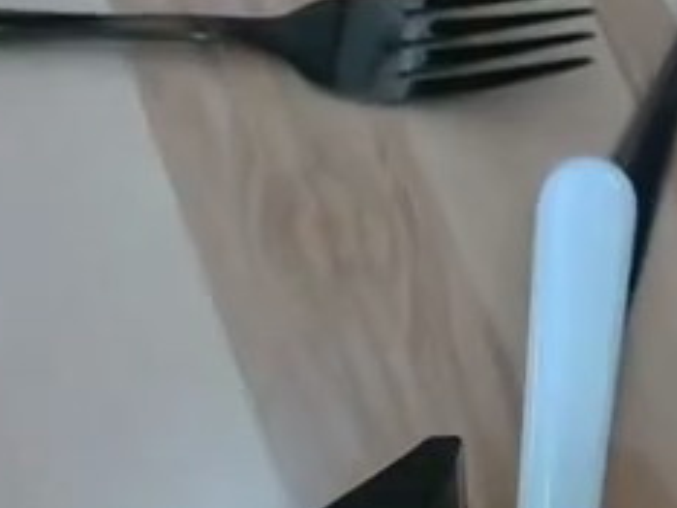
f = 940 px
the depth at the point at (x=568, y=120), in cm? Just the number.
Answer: 18.4
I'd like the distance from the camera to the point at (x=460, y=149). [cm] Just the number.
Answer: 18.6
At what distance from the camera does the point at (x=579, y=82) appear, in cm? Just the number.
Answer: 18.5
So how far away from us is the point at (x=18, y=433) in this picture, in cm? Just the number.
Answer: 19.0
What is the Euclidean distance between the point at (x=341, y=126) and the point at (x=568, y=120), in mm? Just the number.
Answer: 45
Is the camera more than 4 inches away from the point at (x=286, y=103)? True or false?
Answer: True
